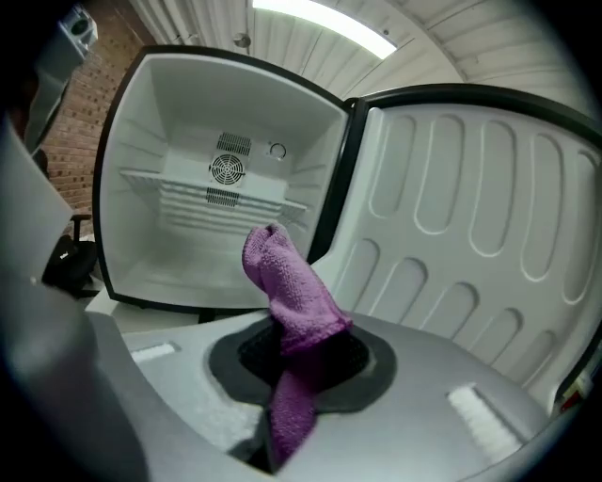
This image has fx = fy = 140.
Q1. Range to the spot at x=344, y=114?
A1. Roughly 20.0 centimeters.

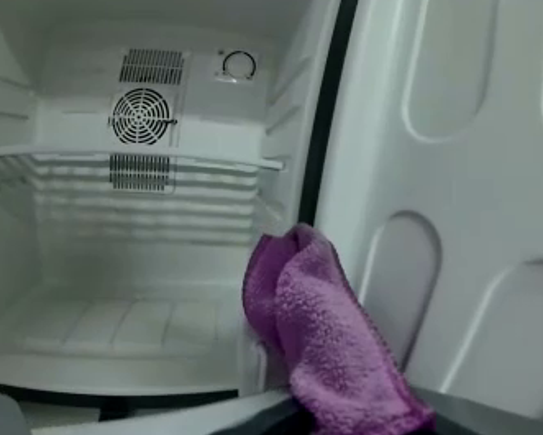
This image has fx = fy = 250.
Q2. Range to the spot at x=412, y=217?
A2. Roughly 8.8 centimeters.

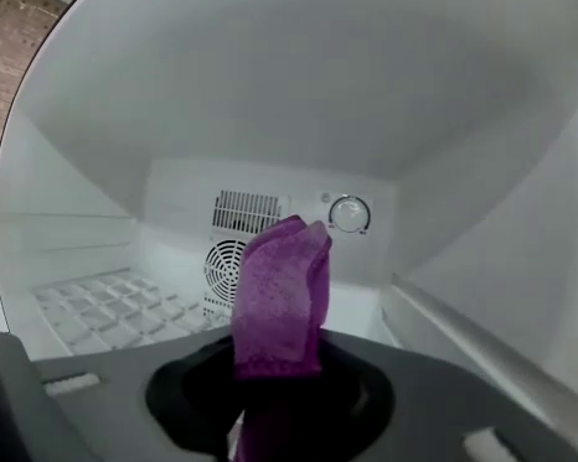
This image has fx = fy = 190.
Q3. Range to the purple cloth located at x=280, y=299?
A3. Roughly 8.1 centimeters.

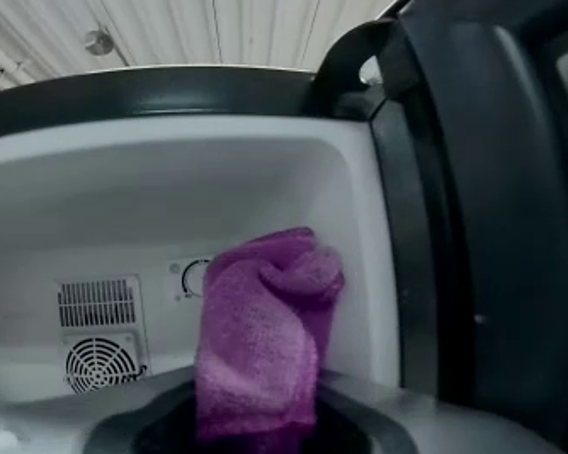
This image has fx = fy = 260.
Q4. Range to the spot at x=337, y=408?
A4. Roughly 6.8 centimeters.

